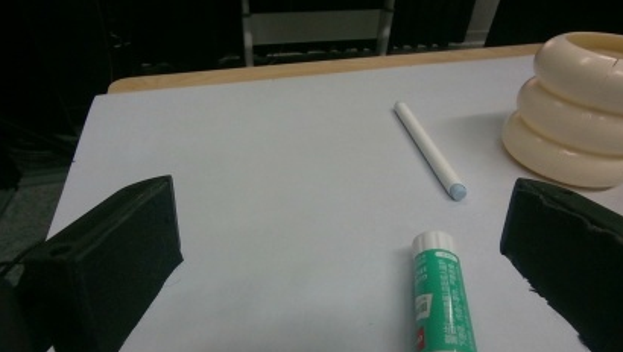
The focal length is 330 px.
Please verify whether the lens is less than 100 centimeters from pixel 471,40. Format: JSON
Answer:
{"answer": false}
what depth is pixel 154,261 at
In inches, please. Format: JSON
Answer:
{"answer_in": 3.0}
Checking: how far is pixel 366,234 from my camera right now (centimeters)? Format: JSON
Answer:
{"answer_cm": 21.8}
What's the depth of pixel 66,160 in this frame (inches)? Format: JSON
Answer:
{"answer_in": 49.6}
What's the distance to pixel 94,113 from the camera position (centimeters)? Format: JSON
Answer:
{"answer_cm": 32.5}
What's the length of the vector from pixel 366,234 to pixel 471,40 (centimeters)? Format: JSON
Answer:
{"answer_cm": 276.4}
